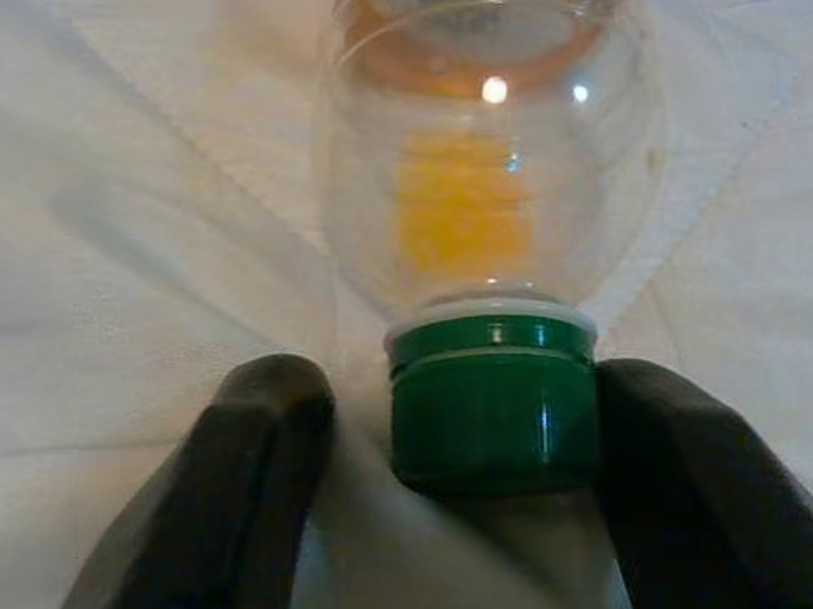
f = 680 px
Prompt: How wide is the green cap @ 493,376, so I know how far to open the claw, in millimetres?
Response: 27 millimetres

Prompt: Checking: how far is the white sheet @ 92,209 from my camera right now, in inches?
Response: 4.4 inches

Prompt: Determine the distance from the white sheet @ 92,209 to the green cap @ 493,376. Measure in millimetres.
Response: 74 millimetres

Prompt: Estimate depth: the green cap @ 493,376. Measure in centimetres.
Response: 8.5 centimetres

